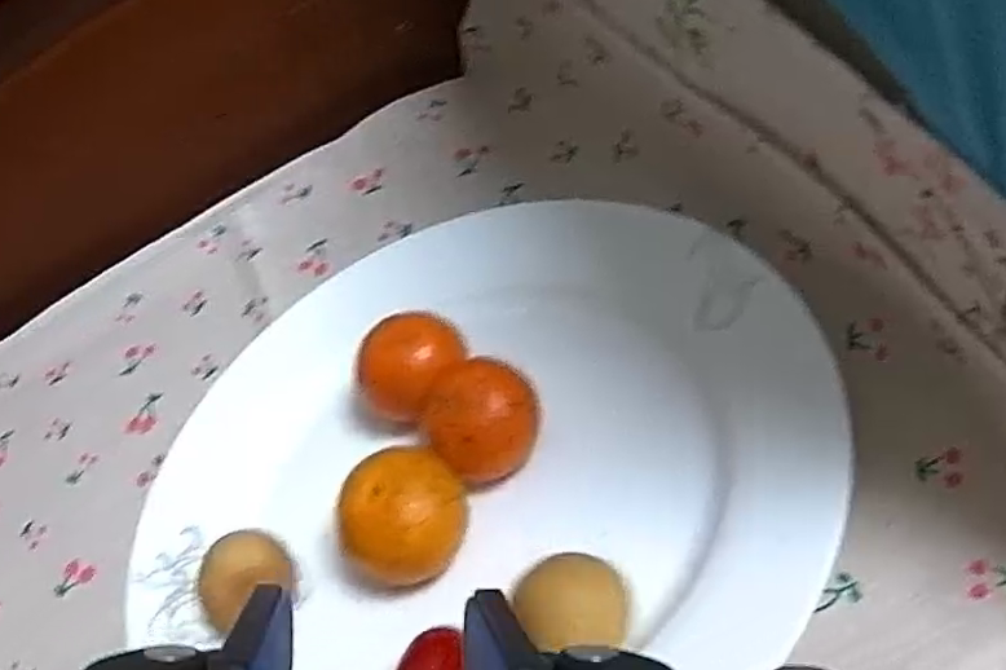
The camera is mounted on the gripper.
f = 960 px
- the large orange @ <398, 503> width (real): 3 centimeters.
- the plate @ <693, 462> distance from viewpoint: 23 centimeters.
